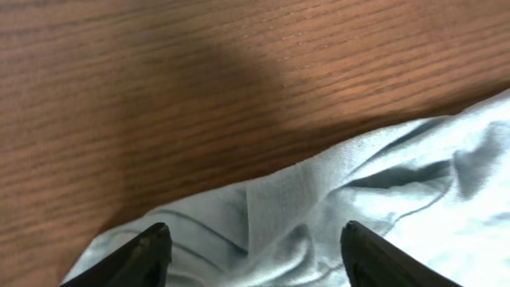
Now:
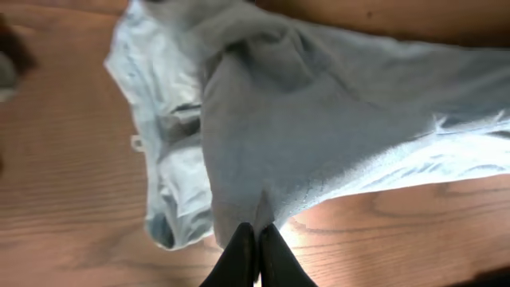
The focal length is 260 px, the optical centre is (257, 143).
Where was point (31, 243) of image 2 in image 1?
out of view
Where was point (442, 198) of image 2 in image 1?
out of view
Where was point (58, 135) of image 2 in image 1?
out of view
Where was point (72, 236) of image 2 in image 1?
out of view
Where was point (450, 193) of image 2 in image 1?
out of view
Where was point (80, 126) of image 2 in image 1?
out of view
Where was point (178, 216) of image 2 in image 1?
out of view
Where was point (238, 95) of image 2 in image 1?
out of view
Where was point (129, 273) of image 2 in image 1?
out of view
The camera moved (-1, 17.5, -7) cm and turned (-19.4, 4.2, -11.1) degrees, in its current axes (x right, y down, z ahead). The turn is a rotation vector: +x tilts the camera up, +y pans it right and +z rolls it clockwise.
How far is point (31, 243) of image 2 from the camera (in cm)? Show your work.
In image 1: out of view, so can't triangulate
Estimated depth ≈ 25.1 cm
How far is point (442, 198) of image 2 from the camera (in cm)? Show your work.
In image 1: out of view, so can't triangulate
Estimated depth ≈ 31.8 cm
